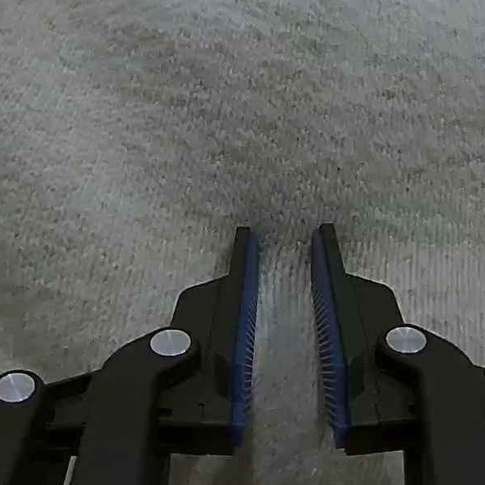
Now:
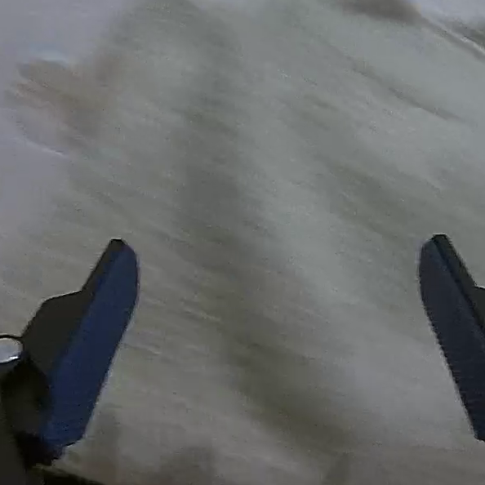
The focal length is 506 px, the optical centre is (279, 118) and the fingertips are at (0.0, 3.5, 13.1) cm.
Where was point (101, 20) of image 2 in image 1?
out of view
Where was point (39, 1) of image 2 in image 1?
out of view
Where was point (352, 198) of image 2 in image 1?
[130, 67]
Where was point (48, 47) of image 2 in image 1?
out of view
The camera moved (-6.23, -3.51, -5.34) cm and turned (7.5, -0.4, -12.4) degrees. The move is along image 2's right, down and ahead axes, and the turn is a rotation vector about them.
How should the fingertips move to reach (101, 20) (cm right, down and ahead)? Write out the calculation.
In image 1: out of view, so can't triangulate
Depth by eye ≈ 22.6 cm
Right of the camera ≈ -8.4 cm
Down from the camera ≈ -4.7 cm
Offset = (right, down, depth) - fingertips = (-8.4, -4.7, 22.6) - (0.0, 3.5, 13.1) = (-8.4, -8.2, 9.5) cm
Between the fingers? no
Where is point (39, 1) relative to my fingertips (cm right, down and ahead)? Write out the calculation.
In image 1: out of view, so can't triangulate
Depth by eye ≈ 22.2 cm
Right of the camera ≈ -11.7 cm
Down from the camera ≈ -5.7 cm
Offset = (right, down, depth) - fingertips = (-11.7, -5.7, 22.2) - (0.0, 3.5, 13.1) = (-11.7, -9.2, 9.1) cm
Between the fingers? no
